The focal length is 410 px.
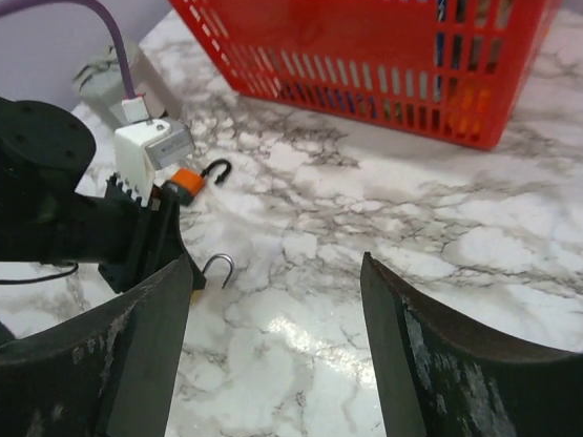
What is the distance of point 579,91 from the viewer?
0.461 metres

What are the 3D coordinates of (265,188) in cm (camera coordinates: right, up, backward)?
(-3.3, 3.7, -51.4)

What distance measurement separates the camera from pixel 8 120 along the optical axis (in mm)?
239

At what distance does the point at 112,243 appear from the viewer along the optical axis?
337mm

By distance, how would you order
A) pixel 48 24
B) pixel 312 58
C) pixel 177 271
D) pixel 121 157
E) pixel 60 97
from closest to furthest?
pixel 177 271, pixel 121 157, pixel 312 58, pixel 48 24, pixel 60 97

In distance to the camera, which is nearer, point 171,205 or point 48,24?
point 171,205

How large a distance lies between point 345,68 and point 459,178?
17.1 centimetres

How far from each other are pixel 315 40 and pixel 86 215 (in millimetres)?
281

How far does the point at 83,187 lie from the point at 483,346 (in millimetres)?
646

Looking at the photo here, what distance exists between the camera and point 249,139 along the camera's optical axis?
0.569 metres

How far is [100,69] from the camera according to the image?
0.551m

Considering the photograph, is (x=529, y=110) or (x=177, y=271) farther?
(x=529, y=110)

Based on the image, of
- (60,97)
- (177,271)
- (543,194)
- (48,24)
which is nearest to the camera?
(177,271)

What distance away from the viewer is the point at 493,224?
1.338 ft

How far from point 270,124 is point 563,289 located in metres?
0.393

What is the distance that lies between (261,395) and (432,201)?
0.861ft

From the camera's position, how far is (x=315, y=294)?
0.422m

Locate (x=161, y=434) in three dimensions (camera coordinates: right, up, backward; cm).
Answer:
(-3.7, -6.1, -11.5)

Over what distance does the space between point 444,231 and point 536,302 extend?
0.337ft

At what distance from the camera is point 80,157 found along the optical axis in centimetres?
26.0

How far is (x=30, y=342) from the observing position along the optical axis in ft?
0.261

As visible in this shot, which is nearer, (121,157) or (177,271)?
(177,271)

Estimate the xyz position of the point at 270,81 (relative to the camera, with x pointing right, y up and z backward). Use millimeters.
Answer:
(-28, 180, -540)
